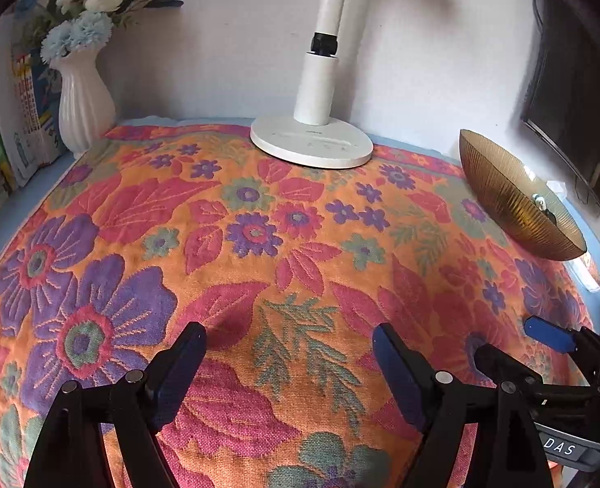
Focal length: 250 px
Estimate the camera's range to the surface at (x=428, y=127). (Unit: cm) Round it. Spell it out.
thirty-nine centimetres
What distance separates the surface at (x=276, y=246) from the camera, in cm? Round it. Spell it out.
seventeen centimetres
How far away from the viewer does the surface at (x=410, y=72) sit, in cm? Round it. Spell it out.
thirty-two centimetres
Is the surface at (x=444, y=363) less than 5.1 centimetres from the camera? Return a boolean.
false
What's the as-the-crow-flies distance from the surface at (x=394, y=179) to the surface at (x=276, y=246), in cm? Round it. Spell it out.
eighteen centimetres
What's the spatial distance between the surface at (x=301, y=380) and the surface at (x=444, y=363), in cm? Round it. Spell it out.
nine centimetres
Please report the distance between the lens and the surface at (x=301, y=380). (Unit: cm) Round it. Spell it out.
eleven centimetres
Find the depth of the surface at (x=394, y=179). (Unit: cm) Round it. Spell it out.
twenty-seven centimetres
